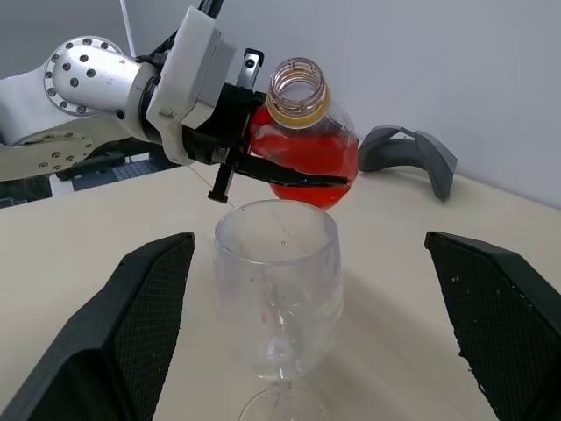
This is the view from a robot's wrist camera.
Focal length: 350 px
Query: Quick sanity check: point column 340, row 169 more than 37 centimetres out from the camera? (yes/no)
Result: No
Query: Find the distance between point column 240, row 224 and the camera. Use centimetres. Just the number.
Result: 18.3
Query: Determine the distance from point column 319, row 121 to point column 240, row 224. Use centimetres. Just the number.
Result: 7.4
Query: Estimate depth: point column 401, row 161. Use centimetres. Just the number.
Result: 61.3
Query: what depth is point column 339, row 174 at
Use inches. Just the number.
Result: 8.9
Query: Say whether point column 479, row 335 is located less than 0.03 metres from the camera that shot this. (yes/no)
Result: No
